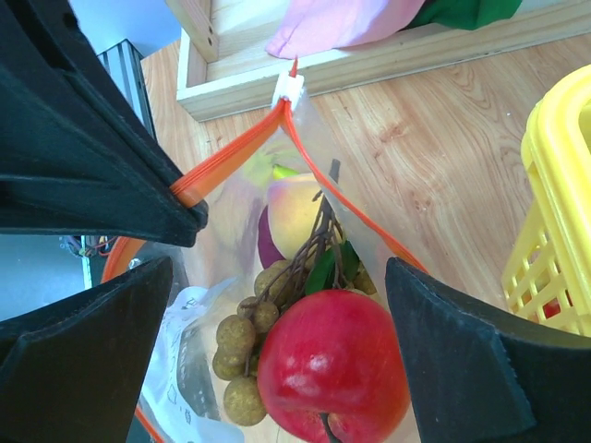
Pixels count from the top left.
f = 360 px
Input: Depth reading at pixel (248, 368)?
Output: 20.8cm
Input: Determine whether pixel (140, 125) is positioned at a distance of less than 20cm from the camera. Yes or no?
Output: Yes
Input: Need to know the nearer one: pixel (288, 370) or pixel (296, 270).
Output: Pixel (288, 370)
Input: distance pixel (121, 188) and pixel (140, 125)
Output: 2.5cm
